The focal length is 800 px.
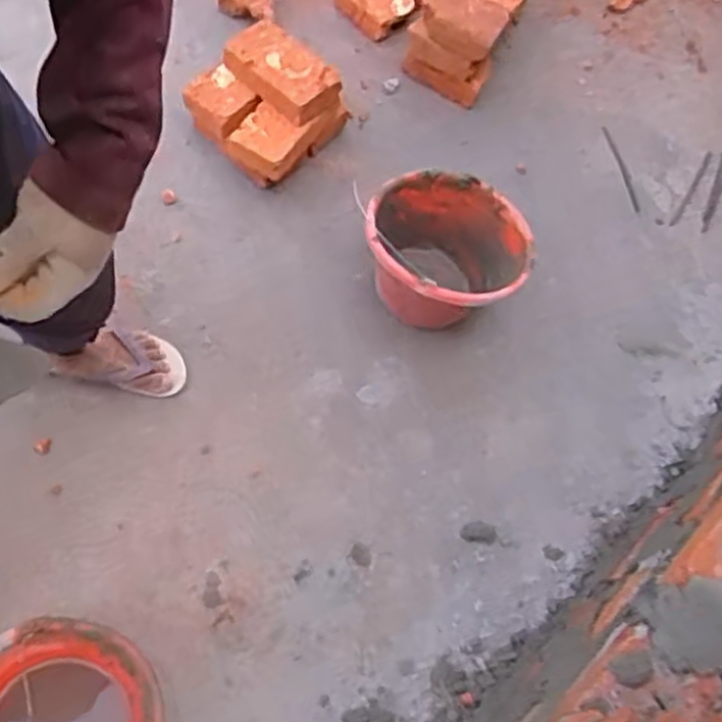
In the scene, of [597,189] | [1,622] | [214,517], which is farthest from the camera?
[597,189]

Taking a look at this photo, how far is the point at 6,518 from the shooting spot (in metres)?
1.09

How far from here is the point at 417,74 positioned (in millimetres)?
1632

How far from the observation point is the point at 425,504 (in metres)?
1.22

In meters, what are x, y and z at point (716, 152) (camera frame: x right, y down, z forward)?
(0.639, -0.388, 1.614)

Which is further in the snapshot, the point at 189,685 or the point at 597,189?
the point at 597,189

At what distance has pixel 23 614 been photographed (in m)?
1.04

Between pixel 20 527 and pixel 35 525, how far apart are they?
2.0 cm

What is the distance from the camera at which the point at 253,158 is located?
4.370ft

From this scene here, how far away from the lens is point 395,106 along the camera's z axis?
5.228 ft

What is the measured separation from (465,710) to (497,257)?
66.2cm

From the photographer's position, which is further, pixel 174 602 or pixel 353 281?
pixel 353 281

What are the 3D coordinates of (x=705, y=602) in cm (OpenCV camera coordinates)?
(35.7, 25.8, 93.8)

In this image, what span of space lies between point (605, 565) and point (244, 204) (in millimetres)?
799

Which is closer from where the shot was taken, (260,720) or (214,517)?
(260,720)

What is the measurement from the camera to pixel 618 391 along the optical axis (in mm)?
1384

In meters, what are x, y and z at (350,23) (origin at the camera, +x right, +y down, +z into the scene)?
(-0.033, -0.679, 1.619)

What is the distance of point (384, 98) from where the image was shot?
5.135 ft

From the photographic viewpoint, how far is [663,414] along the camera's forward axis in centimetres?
136.9

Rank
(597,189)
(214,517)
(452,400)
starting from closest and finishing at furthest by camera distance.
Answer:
(214,517) → (452,400) → (597,189)

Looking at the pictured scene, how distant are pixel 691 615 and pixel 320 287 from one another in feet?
2.32

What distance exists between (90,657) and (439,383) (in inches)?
26.17

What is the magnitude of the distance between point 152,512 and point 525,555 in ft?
1.78
